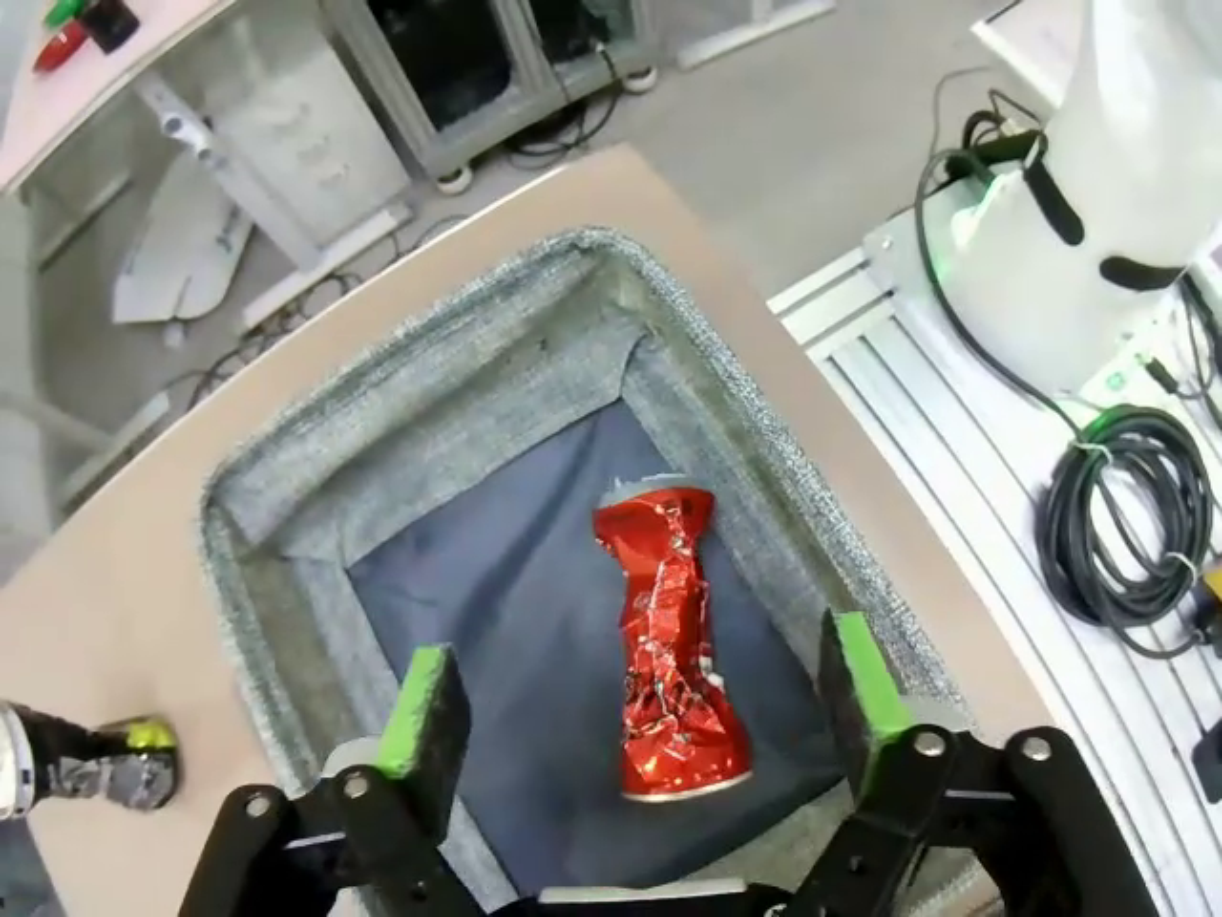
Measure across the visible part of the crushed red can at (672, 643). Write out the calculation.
Physical span ≈ 12.2 cm
Opposite edges: (654, 478), (689, 796)
Apparent span = √((689 − 654)² + (796 − 478)²) = 320 px
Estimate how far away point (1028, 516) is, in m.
0.413
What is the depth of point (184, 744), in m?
0.317
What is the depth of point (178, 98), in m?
0.887
